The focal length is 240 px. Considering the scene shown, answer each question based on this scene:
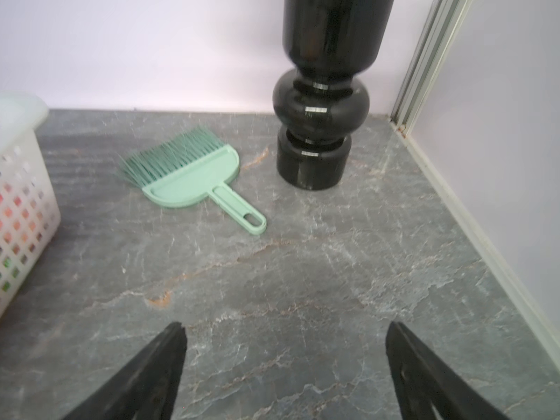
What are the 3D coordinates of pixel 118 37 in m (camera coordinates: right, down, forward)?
(-0.240, -0.237, 0.346)

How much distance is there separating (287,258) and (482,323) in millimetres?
171

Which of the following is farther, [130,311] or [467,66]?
[467,66]

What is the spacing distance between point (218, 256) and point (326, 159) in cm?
14.9

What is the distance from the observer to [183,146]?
32.7cm

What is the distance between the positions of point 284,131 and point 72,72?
36.9cm

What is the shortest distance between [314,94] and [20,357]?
0.957 ft

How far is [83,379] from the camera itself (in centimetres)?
16.2

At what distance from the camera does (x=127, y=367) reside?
0.238ft

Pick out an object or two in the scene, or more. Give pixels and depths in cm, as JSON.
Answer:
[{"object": "mint hand brush", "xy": [194, 178], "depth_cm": 28.6}, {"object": "black vase", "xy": [317, 109], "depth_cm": 21.6}]

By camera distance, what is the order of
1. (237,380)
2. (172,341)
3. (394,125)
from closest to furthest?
1. (172,341)
2. (237,380)
3. (394,125)

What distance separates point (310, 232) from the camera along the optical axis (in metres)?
0.249

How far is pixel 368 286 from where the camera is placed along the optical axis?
21.3cm

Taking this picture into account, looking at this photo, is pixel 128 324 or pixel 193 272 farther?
pixel 193 272

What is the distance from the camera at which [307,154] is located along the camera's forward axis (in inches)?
10.19

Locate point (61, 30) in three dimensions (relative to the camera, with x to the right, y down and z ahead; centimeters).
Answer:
(-31.5, -24.1, 33.9)

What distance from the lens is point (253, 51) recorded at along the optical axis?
14.30 inches

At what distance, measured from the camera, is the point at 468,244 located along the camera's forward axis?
248mm
